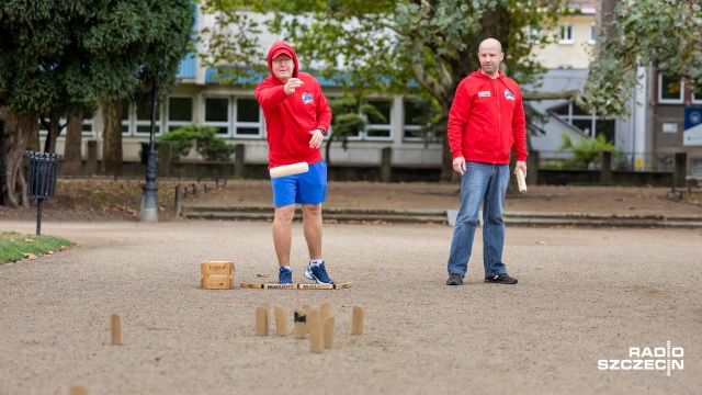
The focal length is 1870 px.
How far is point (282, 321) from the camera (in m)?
10.958
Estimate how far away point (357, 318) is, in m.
11.188
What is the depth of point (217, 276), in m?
15.313
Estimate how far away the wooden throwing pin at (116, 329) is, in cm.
1062.2
